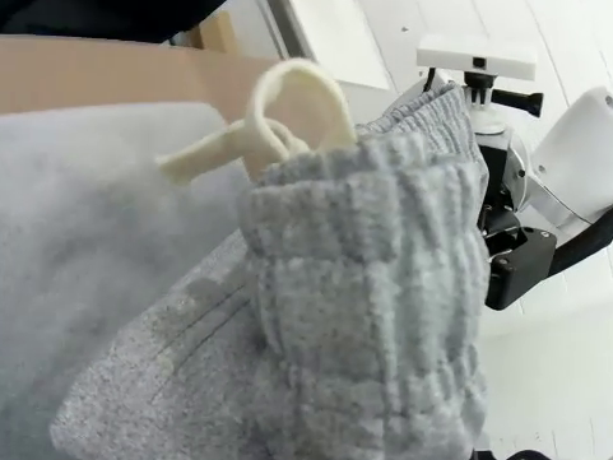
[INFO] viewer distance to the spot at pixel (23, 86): 8.1 inches
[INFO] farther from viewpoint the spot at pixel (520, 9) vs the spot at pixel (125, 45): The spot at pixel (520, 9)
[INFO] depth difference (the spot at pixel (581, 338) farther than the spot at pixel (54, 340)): 55.9 inches
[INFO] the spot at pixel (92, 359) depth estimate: 7.9 inches
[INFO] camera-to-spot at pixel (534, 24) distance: 54.8 inches
